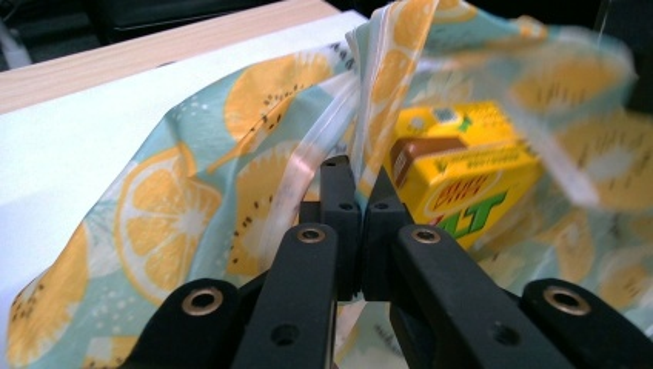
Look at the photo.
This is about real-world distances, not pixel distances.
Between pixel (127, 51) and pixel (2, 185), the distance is 19.4 cm.
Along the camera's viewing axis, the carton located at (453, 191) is 12.3 cm out.
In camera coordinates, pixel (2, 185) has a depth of 21.7 cm.
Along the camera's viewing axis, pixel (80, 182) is 22.6 cm out.
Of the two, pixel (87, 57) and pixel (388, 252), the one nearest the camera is pixel (388, 252).
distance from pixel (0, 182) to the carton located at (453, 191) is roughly 27.8 cm
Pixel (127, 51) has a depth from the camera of 35.0 cm.
